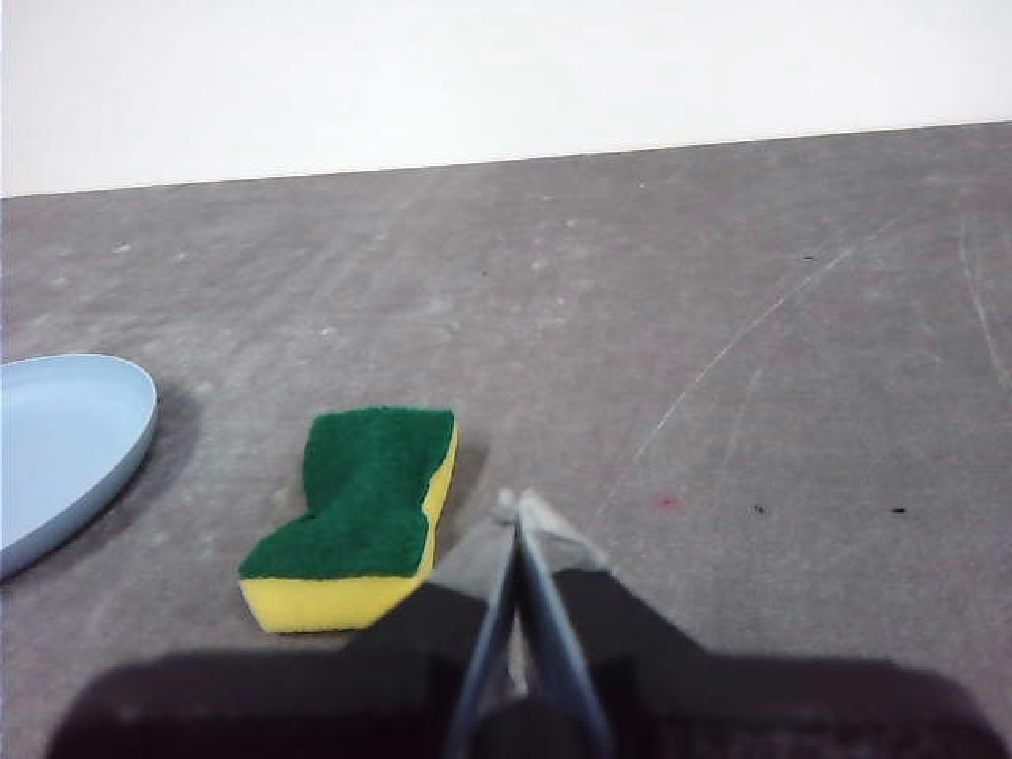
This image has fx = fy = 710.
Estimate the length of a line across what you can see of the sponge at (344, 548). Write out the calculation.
True size ≈ 10.5 cm
Endpoints: (303, 630), (415, 408)
Size in the image = √((415 - 303)² + (630 - 408)²) = 249 px
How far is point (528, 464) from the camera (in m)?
0.339
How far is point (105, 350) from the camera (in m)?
0.499
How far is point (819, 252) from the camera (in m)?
0.486
